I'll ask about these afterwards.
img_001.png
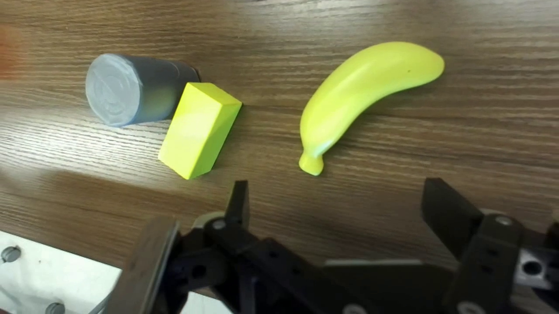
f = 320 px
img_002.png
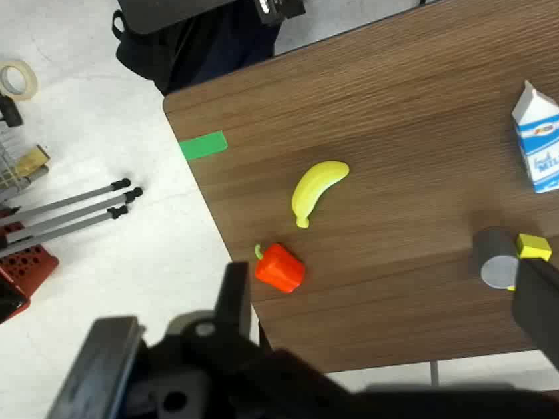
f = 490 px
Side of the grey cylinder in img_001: left.
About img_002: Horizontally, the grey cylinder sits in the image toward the right.
